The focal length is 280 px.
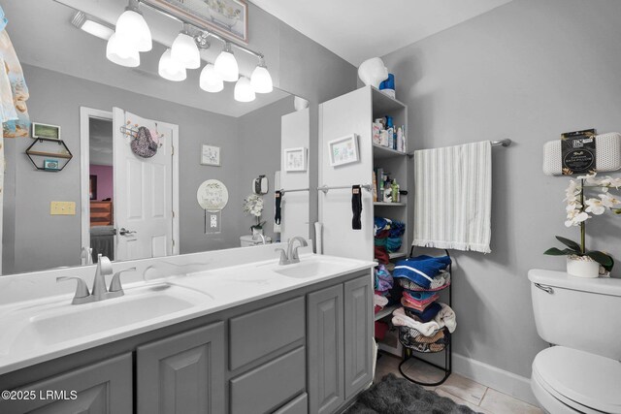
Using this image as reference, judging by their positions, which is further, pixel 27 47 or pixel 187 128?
pixel 187 128

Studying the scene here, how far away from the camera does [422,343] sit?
1862 mm

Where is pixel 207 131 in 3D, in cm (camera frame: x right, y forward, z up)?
(-61, 163, 44)

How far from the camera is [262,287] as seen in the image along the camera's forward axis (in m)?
1.25

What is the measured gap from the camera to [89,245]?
1236mm

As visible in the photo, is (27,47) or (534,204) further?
(534,204)

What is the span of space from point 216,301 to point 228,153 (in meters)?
0.96

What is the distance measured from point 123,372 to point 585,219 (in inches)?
85.3

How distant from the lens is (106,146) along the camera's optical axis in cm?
128

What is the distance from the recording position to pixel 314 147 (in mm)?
2260

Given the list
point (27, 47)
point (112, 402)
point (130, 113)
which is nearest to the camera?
point (112, 402)

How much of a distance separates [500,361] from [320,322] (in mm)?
1416

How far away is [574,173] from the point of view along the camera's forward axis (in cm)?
162

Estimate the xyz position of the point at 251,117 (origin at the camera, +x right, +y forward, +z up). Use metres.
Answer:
(-0.39, 1.86, 0.60)

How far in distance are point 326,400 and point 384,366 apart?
2.92 feet

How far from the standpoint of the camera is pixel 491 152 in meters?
1.92

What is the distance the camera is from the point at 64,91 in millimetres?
1172

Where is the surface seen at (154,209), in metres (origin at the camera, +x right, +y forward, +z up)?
(-0.81, 1.44, -0.02)

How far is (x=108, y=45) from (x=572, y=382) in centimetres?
254

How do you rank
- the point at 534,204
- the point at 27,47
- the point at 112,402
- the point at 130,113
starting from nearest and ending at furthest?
1. the point at 112,402
2. the point at 27,47
3. the point at 130,113
4. the point at 534,204

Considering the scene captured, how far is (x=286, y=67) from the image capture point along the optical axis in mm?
2064

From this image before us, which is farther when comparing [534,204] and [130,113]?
[534,204]

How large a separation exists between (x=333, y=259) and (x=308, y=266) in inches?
9.1
